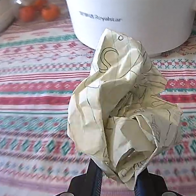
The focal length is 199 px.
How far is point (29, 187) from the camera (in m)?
0.19
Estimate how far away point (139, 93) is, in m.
0.11
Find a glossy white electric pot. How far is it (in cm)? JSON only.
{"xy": [132, 1], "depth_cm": 20.9}
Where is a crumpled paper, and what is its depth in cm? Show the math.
Pixel: (124, 111)
Edge pixels: (81, 152), (157, 68)
Span in the image = √((157 − 81)² + (152 − 68)²) = 113 px
True span ≈ 6.2 cm
Depth = focal length × true span / span in the image = 199 × 6.2 / 113 = 10.9 cm
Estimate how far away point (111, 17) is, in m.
0.23
